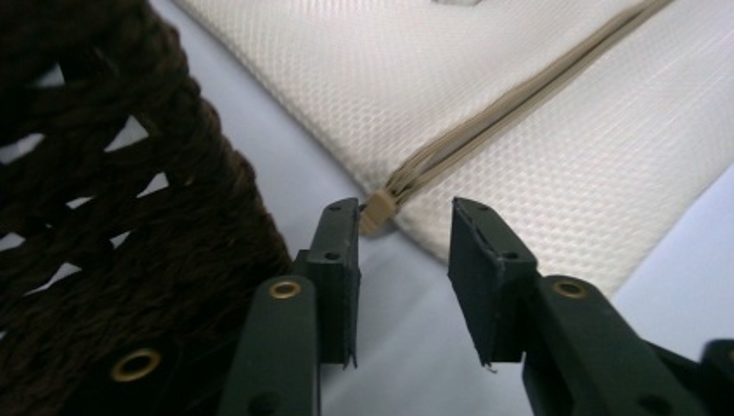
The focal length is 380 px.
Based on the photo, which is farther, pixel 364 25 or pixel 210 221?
pixel 364 25

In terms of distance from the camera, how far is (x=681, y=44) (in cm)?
18.0

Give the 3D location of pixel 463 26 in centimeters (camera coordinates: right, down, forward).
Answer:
(4.7, -9.0, 18.5)

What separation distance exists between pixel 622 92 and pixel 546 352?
0.15 m

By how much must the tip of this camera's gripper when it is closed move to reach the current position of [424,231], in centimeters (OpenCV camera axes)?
(1.0, 0.0, 1.4)

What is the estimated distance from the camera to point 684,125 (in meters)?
0.16

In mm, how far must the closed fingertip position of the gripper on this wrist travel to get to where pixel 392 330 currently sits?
29

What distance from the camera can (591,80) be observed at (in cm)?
16.7

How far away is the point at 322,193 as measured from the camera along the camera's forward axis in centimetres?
13.9

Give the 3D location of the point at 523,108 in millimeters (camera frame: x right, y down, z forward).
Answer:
(65, -42, 157)

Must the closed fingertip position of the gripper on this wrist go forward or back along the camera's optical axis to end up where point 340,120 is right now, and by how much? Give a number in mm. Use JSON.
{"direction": "forward", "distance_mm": 39}

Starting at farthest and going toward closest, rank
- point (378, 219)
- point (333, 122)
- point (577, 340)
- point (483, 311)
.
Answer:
1. point (333, 122)
2. point (378, 219)
3. point (483, 311)
4. point (577, 340)

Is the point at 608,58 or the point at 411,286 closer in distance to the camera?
the point at 411,286

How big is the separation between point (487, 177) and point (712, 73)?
127mm

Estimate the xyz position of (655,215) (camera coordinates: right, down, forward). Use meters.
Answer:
(0.104, 0.003, 0.135)

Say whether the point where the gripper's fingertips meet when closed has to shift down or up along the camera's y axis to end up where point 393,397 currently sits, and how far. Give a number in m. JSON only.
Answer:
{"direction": "down", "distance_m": 0.045}

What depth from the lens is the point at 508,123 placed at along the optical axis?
153mm

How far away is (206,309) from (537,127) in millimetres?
138

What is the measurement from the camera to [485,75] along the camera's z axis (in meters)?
0.17

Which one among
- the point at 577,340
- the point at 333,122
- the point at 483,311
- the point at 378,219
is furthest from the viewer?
the point at 333,122

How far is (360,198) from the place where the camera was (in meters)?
0.14

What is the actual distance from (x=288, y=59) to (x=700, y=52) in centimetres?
19.5

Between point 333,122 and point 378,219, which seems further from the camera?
point 333,122

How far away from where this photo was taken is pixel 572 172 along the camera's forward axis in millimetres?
143

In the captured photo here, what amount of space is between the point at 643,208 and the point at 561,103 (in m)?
0.05

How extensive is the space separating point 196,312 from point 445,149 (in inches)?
3.96

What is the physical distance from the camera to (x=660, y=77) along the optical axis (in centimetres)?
16.9
